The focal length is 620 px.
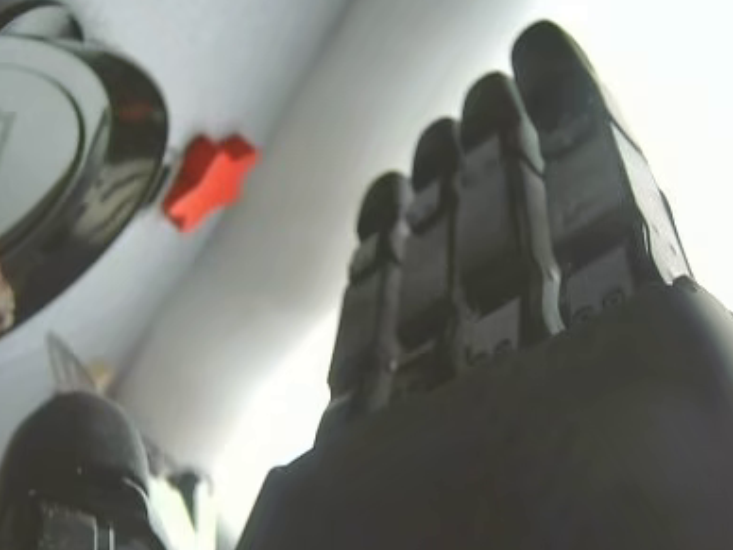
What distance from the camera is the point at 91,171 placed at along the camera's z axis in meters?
0.255

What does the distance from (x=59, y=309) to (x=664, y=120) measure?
331 millimetres

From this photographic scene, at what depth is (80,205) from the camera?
10.32 inches

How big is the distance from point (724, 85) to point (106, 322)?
14.57 inches

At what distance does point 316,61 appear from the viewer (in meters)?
0.346

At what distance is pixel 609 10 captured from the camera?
309 millimetres

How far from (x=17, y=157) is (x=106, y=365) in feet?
0.830

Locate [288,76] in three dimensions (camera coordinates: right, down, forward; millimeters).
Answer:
(-42, -106, 337)

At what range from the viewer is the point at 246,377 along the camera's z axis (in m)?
0.463

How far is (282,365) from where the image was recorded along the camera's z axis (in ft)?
1.478

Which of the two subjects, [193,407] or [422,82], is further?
[193,407]

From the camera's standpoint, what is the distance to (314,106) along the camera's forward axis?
366mm

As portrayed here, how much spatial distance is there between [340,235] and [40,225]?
0.592ft

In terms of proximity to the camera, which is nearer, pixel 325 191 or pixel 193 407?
pixel 325 191

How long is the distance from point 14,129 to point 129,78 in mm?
40

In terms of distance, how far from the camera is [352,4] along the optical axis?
336 mm

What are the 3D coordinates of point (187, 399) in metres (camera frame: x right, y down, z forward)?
(-0.139, 0.097, 0.486)

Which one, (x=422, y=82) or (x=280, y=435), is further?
(x=280, y=435)

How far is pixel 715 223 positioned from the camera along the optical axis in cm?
33.2

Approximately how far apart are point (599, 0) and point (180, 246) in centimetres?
27.2

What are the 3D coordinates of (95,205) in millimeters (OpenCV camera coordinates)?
(-113, -29, 264)
